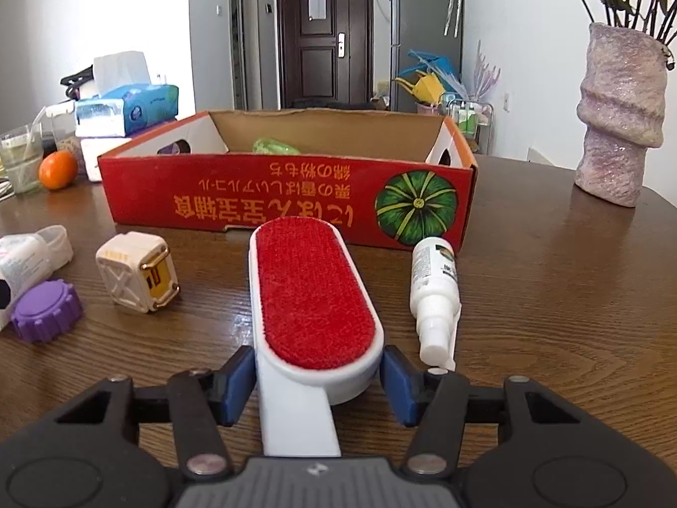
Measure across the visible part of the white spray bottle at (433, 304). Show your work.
True size ≈ 2.9 cm
Edges: (409, 304), (461, 304)
Size in pixels = 461 − 409 = 52 px
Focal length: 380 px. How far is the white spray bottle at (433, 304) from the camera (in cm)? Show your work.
Distance = focal length × true size / size in pixels = 380 × 2.9 / 52 = 21.2 cm
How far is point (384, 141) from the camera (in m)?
0.455
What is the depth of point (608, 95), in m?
0.330
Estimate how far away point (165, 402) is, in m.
0.088
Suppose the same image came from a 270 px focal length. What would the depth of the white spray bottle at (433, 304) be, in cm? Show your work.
Distance = focal length × true size / size in pixels = 270 × 2.9 / 52 = 15.1 cm
